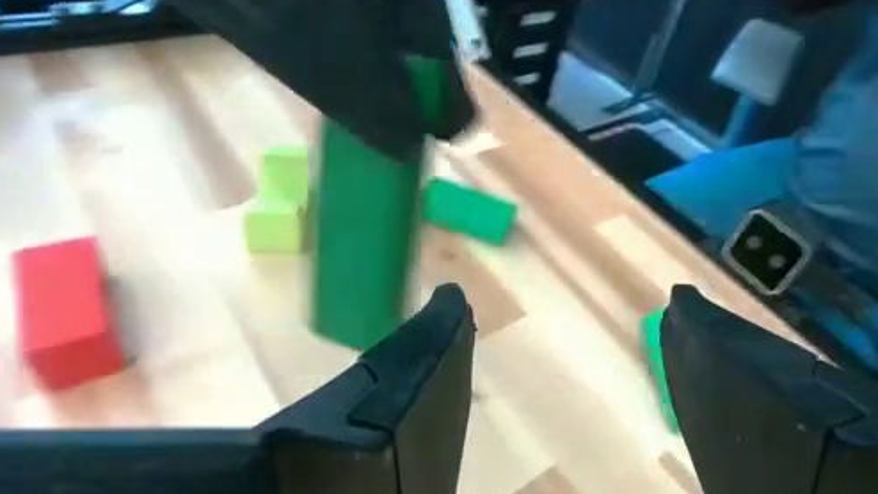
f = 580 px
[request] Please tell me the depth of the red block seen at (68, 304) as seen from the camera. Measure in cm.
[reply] Roughly 24.0 centimeters.
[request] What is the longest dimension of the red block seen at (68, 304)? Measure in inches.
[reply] Roughly 2.6 inches.
